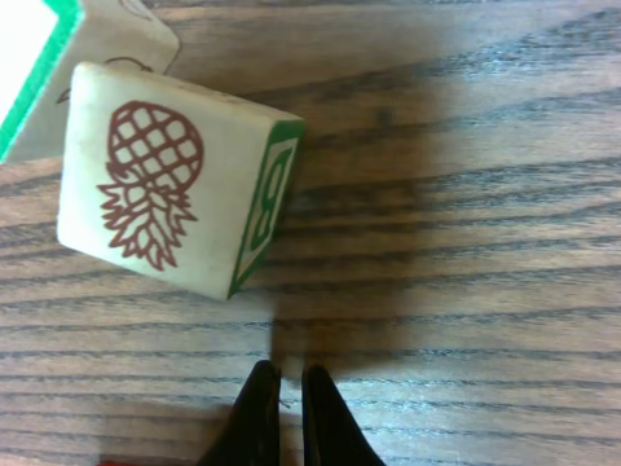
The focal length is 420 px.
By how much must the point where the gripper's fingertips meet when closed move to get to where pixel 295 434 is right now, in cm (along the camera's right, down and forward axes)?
(-0.2, 1.7, 1.2)

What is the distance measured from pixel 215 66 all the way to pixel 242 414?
67 mm

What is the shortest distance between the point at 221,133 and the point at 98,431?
4.07 inches

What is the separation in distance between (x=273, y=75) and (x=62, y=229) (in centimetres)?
4.8

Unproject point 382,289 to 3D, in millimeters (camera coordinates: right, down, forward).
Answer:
(16, 12, 93)

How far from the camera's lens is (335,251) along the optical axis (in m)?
0.092

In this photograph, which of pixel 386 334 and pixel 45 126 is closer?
pixel 45 126

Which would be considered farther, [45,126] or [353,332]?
[353,332]

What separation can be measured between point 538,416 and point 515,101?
7.0 centimetres

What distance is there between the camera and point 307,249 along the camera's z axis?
93 millimetres

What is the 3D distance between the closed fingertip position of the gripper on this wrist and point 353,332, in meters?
0.017

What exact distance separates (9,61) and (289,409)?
9.2cm

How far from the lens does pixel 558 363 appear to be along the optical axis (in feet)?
0.300

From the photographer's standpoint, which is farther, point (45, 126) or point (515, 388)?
point (515, 388)

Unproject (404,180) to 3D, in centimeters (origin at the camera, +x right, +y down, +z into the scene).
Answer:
(1.9, -1.1, 8.6)

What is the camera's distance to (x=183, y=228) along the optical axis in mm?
63

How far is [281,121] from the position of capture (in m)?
0.062

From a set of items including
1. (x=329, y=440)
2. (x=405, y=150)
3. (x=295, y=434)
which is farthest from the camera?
(x=295, y=434)

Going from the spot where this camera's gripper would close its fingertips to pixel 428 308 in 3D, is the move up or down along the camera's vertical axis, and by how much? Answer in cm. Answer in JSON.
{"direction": "up", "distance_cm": 1.8}

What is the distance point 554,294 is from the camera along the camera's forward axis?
88 millimetres

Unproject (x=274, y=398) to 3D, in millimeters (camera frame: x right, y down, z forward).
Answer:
(-8, 35, 89)

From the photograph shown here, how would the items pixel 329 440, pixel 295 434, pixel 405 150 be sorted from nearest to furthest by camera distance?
pixel 329 440 → pixel 405 150 → pixel 295 434

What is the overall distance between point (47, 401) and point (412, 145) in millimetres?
120

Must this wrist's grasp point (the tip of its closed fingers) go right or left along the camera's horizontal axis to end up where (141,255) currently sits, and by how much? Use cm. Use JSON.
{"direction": "left", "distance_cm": 2.5}

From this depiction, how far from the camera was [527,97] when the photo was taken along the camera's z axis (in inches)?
3.08

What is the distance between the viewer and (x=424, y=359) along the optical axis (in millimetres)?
96

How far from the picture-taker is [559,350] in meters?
0.091
